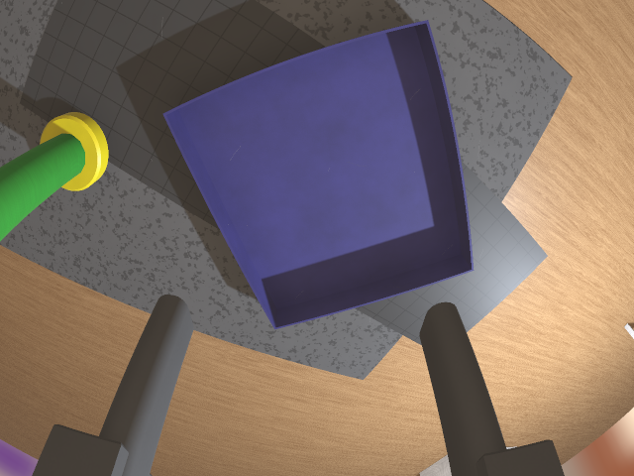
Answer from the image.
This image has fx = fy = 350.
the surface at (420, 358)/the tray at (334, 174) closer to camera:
The tray at (334, 174).
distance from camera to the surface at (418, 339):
0.49 m.
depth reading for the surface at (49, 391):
1.77 m.
